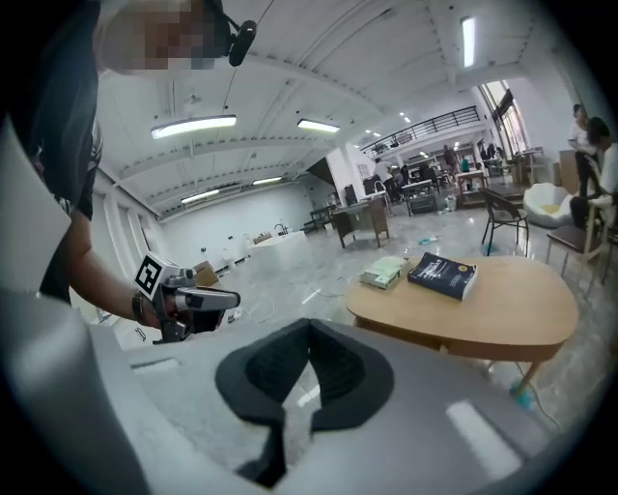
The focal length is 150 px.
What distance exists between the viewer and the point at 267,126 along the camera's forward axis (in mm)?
2473

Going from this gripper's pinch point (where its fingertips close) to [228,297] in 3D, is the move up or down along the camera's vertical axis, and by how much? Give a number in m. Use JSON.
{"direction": "down", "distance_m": 0.031}

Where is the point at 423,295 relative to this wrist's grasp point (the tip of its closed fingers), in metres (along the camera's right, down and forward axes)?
(0.446, 0.136, 0.364)

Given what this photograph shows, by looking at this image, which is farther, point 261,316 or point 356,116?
point 356,116

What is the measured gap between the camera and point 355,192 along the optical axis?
4360mm

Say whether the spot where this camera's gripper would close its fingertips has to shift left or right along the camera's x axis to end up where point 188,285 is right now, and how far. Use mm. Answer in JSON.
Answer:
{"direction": "left", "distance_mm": 230}

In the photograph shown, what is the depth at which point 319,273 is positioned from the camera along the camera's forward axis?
2.141m

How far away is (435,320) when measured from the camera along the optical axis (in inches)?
13.84

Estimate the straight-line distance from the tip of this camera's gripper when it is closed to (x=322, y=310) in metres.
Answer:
1.329

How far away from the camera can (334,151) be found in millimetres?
4738

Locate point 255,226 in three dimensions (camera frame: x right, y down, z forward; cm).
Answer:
(-200.8, -73.3, 508.8)

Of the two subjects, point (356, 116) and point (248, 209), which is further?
point (248, 209)

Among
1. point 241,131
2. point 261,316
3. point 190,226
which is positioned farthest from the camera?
point 190,226

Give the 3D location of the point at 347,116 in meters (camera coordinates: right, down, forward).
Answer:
(0.909, -3.249, 2.864)

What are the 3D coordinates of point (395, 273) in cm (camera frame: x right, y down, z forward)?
(40.3, 12.5, 63.1)

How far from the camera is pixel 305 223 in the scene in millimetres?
5411

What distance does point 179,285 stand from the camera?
0.202 meters

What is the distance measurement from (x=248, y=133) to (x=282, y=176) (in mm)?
2611

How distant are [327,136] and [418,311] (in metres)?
4.956

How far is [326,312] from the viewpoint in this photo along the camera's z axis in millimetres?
1260

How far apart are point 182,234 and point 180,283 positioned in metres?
5.244

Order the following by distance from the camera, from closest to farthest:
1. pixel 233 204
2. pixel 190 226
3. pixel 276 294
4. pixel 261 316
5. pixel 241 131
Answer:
pixel 261 316
pixel 276 294
pixel 241 131
pixel 190 226
pixel 233 204

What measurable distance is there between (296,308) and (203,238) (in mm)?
4386

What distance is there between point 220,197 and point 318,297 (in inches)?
187.30

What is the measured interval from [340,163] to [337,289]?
16.073 ft

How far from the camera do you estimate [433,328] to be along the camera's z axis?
0.331 metres

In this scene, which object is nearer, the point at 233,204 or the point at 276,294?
the point at 276,294
